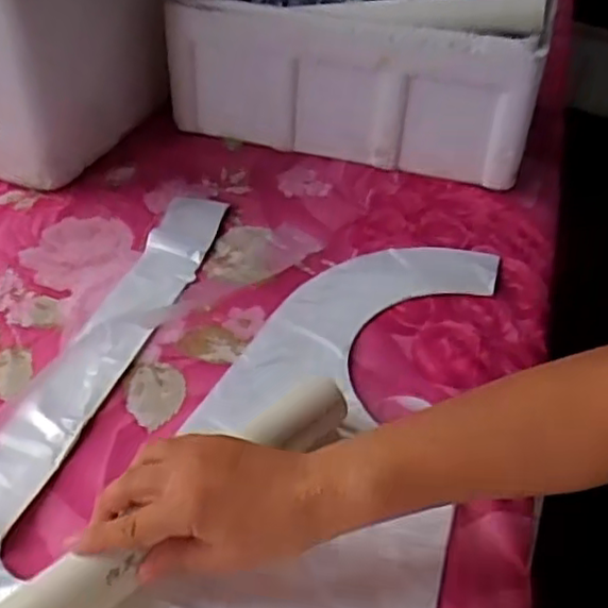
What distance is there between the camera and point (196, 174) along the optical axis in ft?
2.519

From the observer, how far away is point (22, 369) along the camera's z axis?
54.7 centimetres

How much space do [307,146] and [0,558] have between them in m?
0.520

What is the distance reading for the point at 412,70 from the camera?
0.714 m

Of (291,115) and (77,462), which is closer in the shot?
(77,462)

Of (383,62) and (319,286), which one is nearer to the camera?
(319,286)

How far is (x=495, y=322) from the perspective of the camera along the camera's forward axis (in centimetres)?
61.2

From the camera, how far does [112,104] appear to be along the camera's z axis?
72.6 centimetres

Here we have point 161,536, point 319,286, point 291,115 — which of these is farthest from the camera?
point 291,115

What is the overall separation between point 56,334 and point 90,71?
27.4 centimetres

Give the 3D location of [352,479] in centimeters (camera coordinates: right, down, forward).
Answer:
(2.6, 9.3, 38.3)

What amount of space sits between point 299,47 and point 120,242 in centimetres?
26.6

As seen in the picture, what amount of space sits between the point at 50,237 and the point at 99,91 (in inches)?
6.08

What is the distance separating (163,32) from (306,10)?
154mm

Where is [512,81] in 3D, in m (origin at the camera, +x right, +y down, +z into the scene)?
(0.197, -0.210, 0.680)

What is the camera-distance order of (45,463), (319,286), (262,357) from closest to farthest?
(45,463) → (262,357) → (319,286)

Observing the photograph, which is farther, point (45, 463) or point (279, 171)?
point (279, 171)

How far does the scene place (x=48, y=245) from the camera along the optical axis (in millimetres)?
666

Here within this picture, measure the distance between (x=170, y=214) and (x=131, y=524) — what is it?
368 mm

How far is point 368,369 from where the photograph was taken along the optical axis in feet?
1.843

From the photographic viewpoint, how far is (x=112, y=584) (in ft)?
1.290

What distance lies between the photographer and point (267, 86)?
744mm

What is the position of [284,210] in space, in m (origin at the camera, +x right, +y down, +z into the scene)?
(-0.020, -0.092, 0.714)
